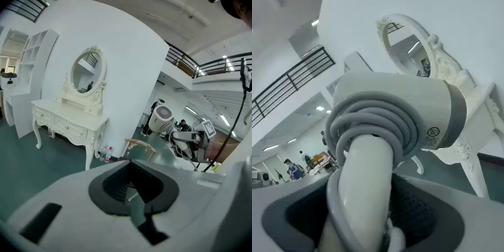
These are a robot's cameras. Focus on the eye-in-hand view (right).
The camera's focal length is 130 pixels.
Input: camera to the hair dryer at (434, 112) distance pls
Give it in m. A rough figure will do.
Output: about 0.12 metres
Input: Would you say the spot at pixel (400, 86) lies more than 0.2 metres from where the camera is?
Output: no
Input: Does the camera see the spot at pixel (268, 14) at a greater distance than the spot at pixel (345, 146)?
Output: yes
